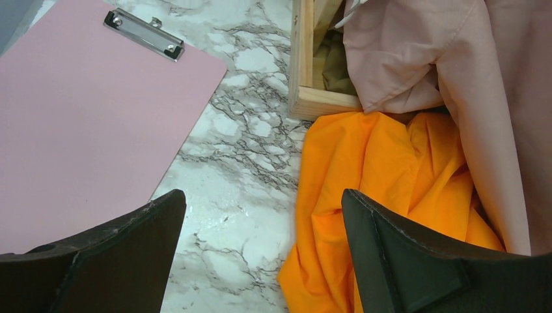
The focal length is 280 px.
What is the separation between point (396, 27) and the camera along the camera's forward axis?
257mm

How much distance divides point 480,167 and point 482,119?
1.63 inches

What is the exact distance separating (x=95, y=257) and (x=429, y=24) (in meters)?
0.269

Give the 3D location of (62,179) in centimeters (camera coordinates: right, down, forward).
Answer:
(-22.2, 2.0, 28.5)

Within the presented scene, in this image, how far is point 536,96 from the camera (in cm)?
19.9

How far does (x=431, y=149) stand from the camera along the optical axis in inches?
11.45

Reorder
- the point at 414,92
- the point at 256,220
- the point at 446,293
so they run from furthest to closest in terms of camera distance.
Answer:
the point at 256,220 → the point at 414,92 → the point at 446,293

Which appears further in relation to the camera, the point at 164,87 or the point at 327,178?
the point at 164,87

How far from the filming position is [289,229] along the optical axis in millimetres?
321

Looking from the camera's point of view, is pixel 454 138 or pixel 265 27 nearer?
pixel 454 138

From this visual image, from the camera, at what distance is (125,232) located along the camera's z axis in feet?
0.290

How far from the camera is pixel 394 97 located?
0.286m

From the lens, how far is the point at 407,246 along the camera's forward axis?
3.04 inches

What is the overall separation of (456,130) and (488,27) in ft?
0.366

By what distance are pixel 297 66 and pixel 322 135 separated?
3.52 inches

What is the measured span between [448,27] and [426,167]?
130 millimetres

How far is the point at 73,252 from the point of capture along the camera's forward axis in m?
0.069

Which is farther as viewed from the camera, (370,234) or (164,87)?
(164,87)

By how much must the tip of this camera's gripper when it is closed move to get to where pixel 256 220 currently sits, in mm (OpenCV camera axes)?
(-17, 49, 167)

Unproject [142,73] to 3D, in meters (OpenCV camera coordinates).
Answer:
(-0.164, -0.104, 0.336)

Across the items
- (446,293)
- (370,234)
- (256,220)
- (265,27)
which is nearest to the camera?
(446,293)

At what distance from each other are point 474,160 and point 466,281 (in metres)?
0.230

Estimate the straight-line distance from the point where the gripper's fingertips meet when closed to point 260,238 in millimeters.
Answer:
177

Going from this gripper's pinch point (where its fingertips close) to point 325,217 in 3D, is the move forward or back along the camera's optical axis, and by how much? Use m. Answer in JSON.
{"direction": "forward", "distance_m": 0.146}

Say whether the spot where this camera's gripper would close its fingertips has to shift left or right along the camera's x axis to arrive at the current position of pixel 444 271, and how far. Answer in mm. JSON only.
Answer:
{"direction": "right", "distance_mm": 43}

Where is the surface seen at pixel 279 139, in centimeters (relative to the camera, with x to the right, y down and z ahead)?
(0.1, -2.5, 35.0)

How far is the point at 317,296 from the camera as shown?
28.6 centimetres
